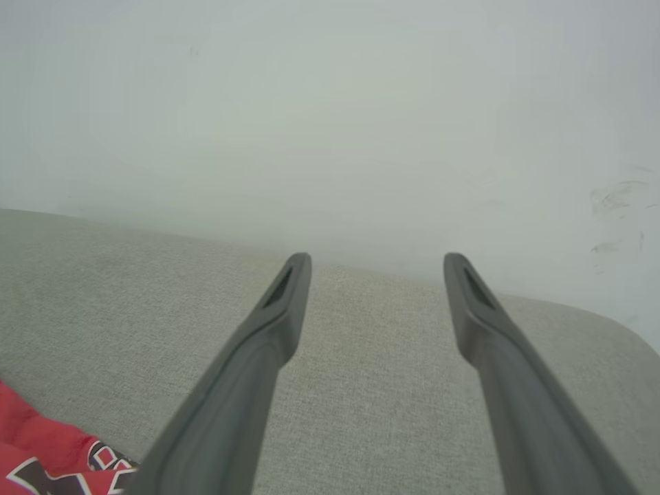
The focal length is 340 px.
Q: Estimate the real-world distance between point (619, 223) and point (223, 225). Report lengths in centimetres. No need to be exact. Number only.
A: 75
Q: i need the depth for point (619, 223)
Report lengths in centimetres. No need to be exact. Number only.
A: 51
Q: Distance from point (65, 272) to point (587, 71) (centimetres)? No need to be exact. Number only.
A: 74
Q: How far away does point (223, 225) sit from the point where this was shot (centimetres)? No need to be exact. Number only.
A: 74
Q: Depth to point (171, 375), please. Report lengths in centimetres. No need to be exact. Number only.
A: 30
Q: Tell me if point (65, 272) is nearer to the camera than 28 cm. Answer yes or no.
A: no
